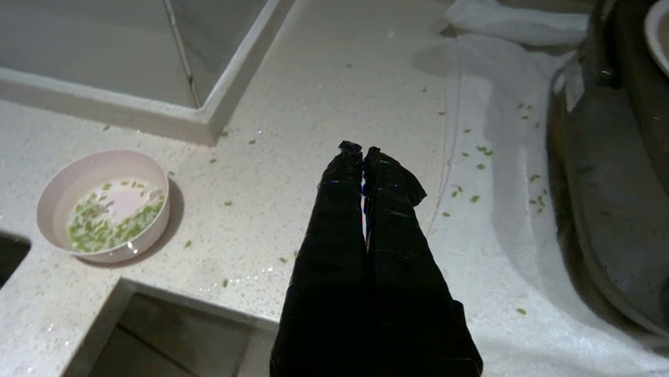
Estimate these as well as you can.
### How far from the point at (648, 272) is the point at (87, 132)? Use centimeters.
Roughly 56.4 centimeters.

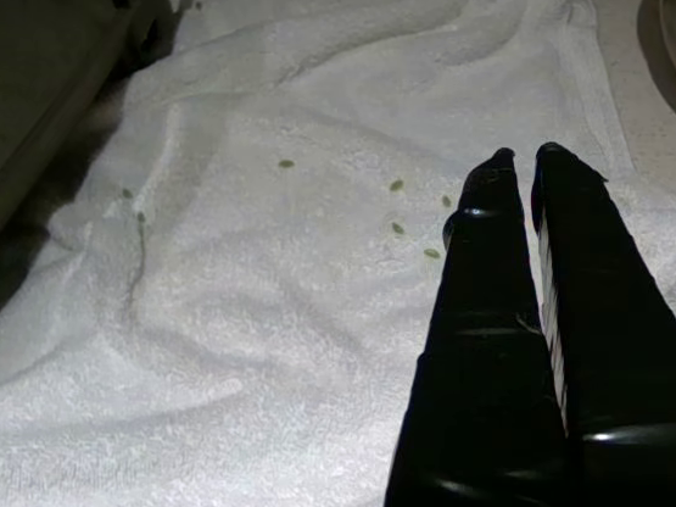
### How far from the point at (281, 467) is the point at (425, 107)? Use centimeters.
Roughly 22.1 centimeters.

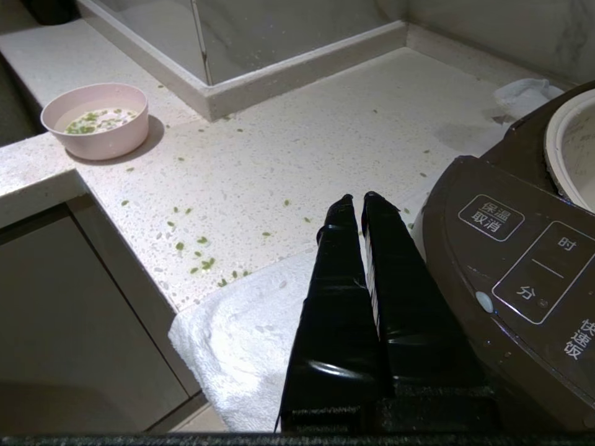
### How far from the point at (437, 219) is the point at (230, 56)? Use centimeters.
Roughly 45.8 centimeters.

